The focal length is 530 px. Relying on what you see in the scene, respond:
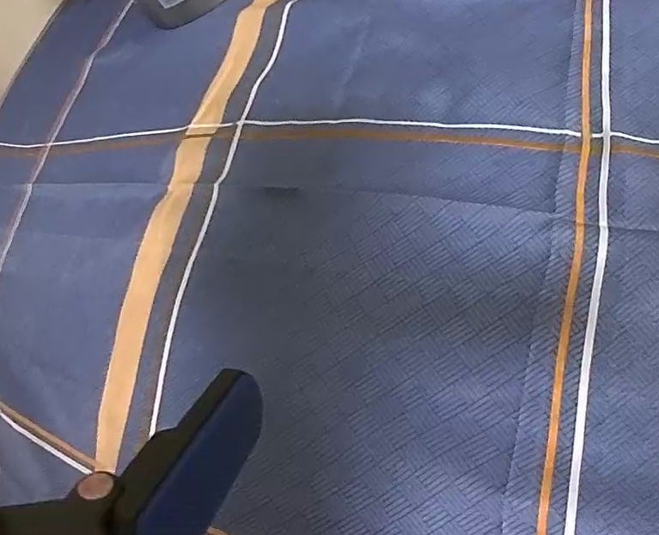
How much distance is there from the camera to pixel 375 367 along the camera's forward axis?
214mm

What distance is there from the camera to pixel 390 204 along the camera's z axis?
23.7 cm

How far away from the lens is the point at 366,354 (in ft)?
0.716

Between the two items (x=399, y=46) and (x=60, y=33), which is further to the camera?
(x=60, y=33)

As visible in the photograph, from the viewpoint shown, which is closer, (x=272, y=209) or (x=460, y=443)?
(x=460, y=443)

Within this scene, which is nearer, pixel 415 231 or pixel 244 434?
pixel 244 434

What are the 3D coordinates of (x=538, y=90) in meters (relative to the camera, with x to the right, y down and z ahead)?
(0.096, -0.084, 0.224)

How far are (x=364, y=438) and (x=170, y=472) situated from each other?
134 millimetres

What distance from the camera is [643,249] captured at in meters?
0.178

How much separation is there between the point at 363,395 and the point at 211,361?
83 mm

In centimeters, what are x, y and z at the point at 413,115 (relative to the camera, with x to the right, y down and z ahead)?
(4.0, -7.5, 25.0)

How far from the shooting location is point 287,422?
0.224 metres

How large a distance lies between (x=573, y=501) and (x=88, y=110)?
43.7 cm

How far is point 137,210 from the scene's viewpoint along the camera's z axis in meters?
0.319

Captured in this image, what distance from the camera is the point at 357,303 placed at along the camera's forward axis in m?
0.228

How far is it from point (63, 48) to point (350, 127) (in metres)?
0.423

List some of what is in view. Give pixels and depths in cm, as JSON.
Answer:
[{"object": "desk", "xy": [433, 216], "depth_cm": 22.5}]

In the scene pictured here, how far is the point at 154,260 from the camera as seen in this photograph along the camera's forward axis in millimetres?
296
